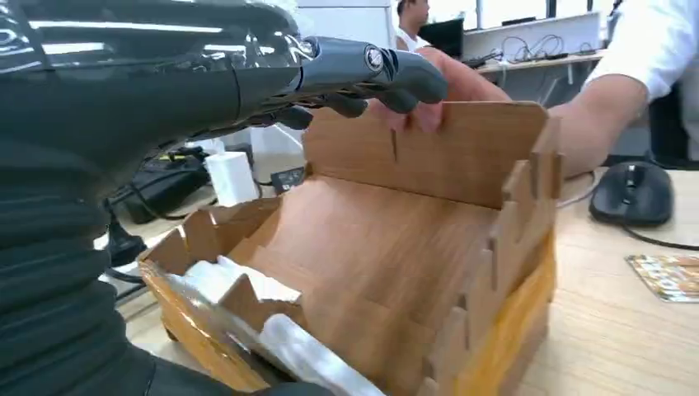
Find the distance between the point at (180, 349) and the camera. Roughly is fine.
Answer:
Roughly 24 centimetres.
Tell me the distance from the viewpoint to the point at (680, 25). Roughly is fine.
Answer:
Roughly 44 centimetres.
